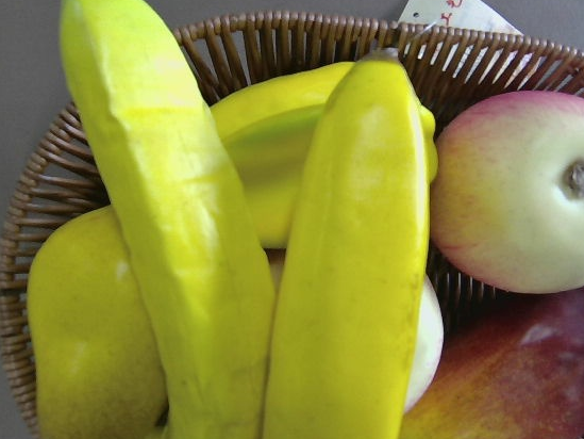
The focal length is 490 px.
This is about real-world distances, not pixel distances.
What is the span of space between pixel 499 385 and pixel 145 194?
0.15m

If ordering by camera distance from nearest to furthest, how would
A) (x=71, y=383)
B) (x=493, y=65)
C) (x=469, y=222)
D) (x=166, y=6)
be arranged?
(x=71, y=383) → (x=469, y=222) → (x=493, y=65) → (x=166, y=6)

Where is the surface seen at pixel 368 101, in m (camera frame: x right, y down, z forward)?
(0.022, -0.034, 0.139)

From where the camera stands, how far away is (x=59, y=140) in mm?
189

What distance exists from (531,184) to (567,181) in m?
0.01

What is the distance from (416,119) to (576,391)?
0.431 feet

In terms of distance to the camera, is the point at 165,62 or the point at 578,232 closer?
the point at 165,62

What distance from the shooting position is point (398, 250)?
0.13 m

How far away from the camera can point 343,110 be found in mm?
140

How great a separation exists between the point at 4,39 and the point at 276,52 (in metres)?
0.13

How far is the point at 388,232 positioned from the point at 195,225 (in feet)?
0.18

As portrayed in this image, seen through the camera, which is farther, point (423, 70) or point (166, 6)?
point (166, 6)

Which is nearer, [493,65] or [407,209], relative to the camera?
[407,209]

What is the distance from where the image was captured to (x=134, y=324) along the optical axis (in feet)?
0.52

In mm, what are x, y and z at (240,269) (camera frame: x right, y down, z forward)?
(-15, 15, 147)

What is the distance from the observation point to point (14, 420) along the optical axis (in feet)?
0.80

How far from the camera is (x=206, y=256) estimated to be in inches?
5.56

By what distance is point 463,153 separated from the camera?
0.594 feet

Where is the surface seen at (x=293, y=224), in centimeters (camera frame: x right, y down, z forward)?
(0.0, 0.1, 14.5)

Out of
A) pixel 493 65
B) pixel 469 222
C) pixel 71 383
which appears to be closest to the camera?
pixel 71 383

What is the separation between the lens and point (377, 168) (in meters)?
0.14

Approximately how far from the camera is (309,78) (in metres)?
0.19
